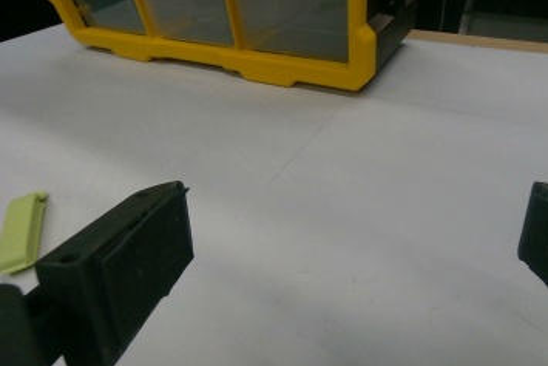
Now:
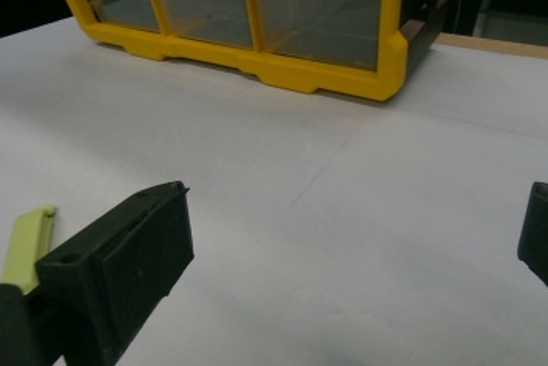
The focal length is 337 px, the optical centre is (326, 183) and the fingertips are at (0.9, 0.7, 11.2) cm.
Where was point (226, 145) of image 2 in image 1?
[208, 135]
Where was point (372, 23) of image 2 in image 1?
[344, 19]
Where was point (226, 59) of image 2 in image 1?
[209, 57]
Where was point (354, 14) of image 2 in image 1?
[332, 14]
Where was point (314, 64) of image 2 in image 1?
[291, 58]
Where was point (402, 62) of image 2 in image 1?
[371, 53]
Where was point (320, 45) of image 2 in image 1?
[298, 42]
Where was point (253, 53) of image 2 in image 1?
[235, 50]
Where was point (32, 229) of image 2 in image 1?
[25, 213]
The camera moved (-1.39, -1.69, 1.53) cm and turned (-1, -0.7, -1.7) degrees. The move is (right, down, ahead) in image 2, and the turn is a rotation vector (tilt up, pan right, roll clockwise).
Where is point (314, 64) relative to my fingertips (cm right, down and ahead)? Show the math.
Same point in image 1: (291, 58)
Lens distortion: small
With the camera's turn undone = (291, 58) rotated by (1, 0.7, 1.7) degrees = (299, 50)
Shift in x = 299 - 314 = -15 px
Pixels from centre = 299 - 326 = -27 px
Depth = (focal length · move right - pixels from centre · move ahead) / shift = (337 · (-1.39) - (-27) · 1.53) / (-15) = (-468.43 - (-41.31)) / (-15) = -427.12 / (-15) = 28.5 cm
Right of the camera = (x - centre x) · depth / focal length = (314 - 326) · 28.5 / 337 = -1.0 cm
Down from the camera = (y - centre y) · depth / focal length = (64 - 183) · 28.5 / 337 = -10.1 cm
From the fingertips = (right, down, depth) - fingertips = (-1.0, -10.1, 28.5) - (0.9, 0.7, 11.2) = (-1.9, -10.8, 17.3) cm
Is that point where the fingertips would close? no
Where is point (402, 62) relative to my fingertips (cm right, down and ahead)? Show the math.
Same point in image 1: (371, 53)
Lens distortion: small
With the camera's turn undone = (371, 53) rotated by (1, 0.7, 1.7) degrees = (379, 47)
Shift in x = 379 - 402 = -23 px
Pixels from centre = 379 - 326 = 53 px
Depth = (focal length · move right - pixels from centre · move ahead) / shift = (337 · (-1.39) - 53 · 1.53) / (-23) = (-468.43 - 81.09) / (-23) = -549.52 / (-23) = 23.9 cm
Right of the camera = (x - centre x) · depth / focal length = (402 - 326) · 23.9 / 337 = 5.4 cm
Down from the camera = (y - centre y) · depth / focal length = (62 - 183) · 23.9 / 337 = -8.6 cm
From the fingertips = (right, down, depth) - fingertips = (5.4, -8.6, 23.9) - (0.9, 0.7, 11.2) = (4.5, -9.3, 12.7) cm
Is that point where the fingertips would close? no
